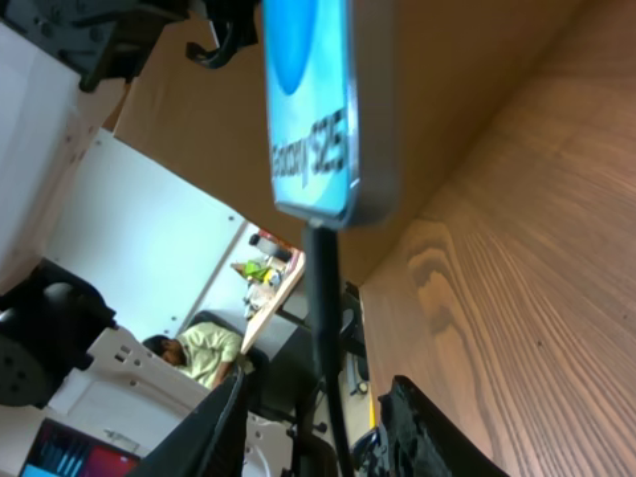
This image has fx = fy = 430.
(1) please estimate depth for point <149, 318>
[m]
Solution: 2.400 m from the camera.
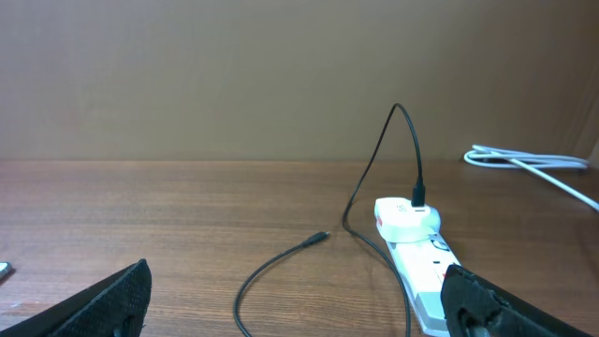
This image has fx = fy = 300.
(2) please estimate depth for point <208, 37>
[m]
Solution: 0.540 m from the camera.
